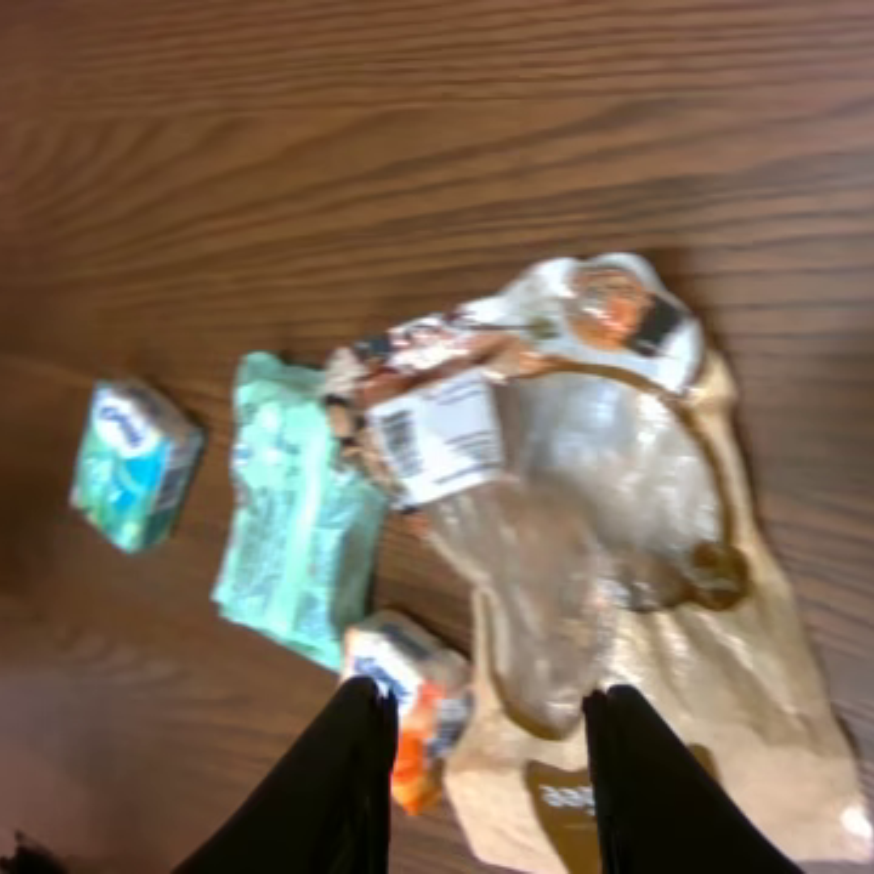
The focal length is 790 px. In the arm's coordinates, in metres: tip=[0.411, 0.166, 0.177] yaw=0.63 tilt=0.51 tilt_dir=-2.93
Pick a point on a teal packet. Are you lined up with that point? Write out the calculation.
Teal packet: at (290, 591)
Where the gripper would land: (773, 428)
Offset right in the picture ≈ -0.185 m
Offset up in the picture ≈ -0.084 m
Picture right, in the arm's axes = (cos(yaw), sin(yaw)) = (cos(0.63), sin(0.63)) = (0.808, 0.589)
Picture up, in the arm's axes = (-sin(yaw), cos(yaw)) = (-0.589, 0.808)
Move = offset right · picture right + offset up · picture up = -0.185 · (0.808, 0.589) + (-0.084) · (-0.589, 0.808) = (-0.100, -0.177) m
Target = tip + move = (0.411, 0.166) + (-0.100, -0.177) = (0.311, -0.011) m
Distance to move = √((-0.100)² + (-0.177)²) = 0.203 m
Lined up (within 0.02 m)? 0.203 ≥ 0.02, so no
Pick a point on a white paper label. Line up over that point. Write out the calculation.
White paper label: at (435, 426)
Where the gripper would land: (773, 428)
Offset right in the picture ≈ -0.108 m
Offset up in the picture ≈ -0.004 m
Picture right, in the arm's axes = (cos(yaw), sin(yaw)) = (cos(0.63), sin(0.63)) = (0.808, 0.589)
Picture up, in the arm's axes = (-sin(yaw), cos(yaw)) = (-0.589, 0.808)
Move = offset right · picture right + offset up · picture up = -0.108 · (0.808, 0.589) + (-0.004) · (-0.589, 0.808) = (-0.085, -0.067) m
Target = tip + move = (0.411, 0.166) + (-0.085, -0.067) = (0.326, 0.099) m
Distance to move = √((-0.085)² + (-0.067)²) = 0.108 m
Lined up to begin with (within 0.02 m)? 0.108 ≥ 0.02, so no
